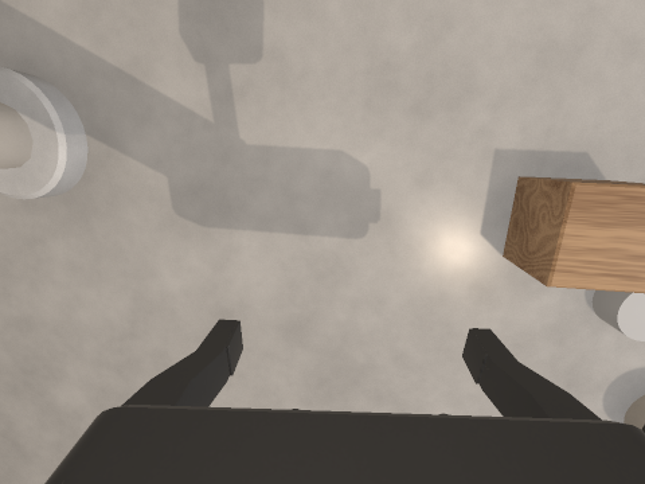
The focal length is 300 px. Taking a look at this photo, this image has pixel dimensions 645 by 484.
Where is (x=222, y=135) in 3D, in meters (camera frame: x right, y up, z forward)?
(-0.073, 0.077, 0.221)

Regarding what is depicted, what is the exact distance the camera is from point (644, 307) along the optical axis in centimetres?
19.3

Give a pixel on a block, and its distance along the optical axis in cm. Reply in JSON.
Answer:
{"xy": [595, 231], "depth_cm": 15.3}

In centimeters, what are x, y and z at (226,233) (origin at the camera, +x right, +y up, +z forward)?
(-7.6, 0.7, 24.0)

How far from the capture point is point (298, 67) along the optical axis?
20.3 cm

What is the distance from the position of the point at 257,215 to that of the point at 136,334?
0.16 m

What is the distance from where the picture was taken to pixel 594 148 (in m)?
0.19

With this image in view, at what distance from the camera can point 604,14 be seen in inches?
6.87

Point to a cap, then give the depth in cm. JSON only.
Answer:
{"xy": [642, 312], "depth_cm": 19.4}

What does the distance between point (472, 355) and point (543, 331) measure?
0.543 ft

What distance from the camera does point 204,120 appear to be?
0.720 feet

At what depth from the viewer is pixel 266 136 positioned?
8.55 inches

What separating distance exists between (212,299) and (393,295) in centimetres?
14.9

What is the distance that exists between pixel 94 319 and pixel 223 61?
0.805ft

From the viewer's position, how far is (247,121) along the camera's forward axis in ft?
0.71

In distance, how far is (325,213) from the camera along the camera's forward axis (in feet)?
0.74
